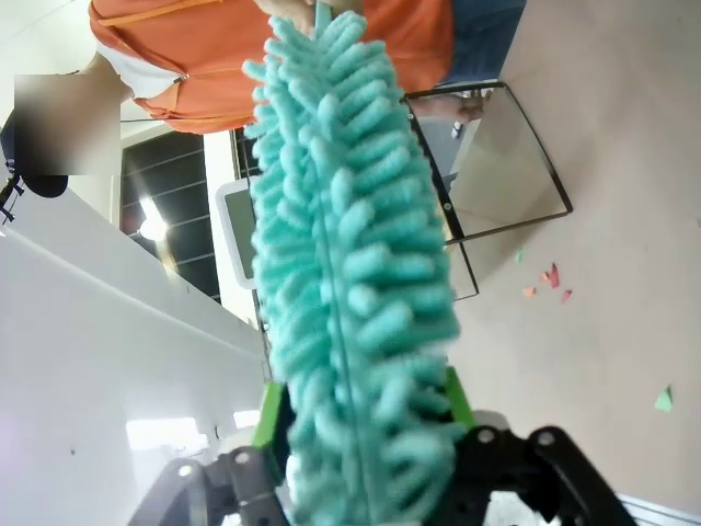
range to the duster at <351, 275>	0.11 m.
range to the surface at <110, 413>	1.90 m.
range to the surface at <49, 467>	1.26 m.
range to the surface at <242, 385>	4.39 m.
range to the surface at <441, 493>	0.08 m.
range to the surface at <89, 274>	2.06 m.
